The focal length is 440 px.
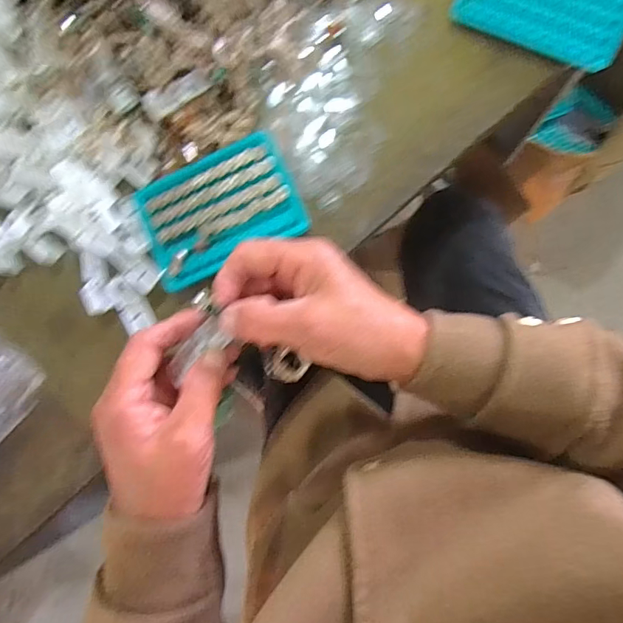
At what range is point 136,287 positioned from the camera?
367 mm

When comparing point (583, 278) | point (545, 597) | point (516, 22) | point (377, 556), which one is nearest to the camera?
point (545, 597)

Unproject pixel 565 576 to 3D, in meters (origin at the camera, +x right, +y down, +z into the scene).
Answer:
(0.099, 0.103, 0.169)

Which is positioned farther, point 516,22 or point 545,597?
point 516,22

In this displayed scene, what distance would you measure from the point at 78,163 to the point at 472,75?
1.108 feet

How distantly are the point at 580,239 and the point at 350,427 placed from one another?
0.89 meters

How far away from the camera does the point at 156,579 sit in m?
0.23

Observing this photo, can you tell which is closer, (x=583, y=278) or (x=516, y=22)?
(x=516, y=22)

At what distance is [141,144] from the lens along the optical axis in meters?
0.38

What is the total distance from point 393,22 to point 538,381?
0.32m

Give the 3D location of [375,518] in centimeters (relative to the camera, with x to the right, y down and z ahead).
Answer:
(3.4, 11.1, 23.3)

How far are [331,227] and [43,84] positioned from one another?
26.2cm

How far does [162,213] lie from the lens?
36.6 cm

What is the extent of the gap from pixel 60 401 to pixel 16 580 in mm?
1041

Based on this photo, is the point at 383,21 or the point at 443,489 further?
the point at 383,21

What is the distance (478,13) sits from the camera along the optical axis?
35.7cm

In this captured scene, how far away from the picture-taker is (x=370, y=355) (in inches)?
9.38

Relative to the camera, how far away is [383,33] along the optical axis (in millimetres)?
368

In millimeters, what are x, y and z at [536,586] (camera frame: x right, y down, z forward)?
(90, 110, 175)

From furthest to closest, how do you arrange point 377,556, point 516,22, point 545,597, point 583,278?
point 583,278, point 516,22, point 377,556, point 545,597

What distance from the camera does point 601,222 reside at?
1008mm

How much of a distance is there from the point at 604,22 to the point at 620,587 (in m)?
0.40

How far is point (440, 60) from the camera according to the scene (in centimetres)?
36.5
